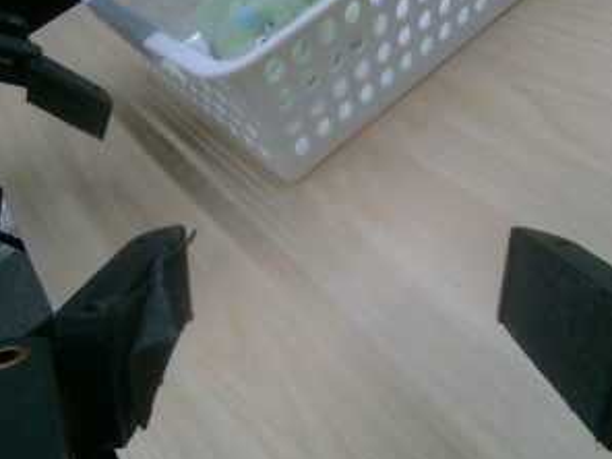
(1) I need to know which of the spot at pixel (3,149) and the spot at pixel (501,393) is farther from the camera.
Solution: spot at pixel (3,149)
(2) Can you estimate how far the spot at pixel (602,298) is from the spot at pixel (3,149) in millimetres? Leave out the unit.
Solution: 398
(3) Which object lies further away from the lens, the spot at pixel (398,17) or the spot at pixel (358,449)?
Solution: spot at pixel (398,17)
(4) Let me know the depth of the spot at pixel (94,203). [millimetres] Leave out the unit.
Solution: 278
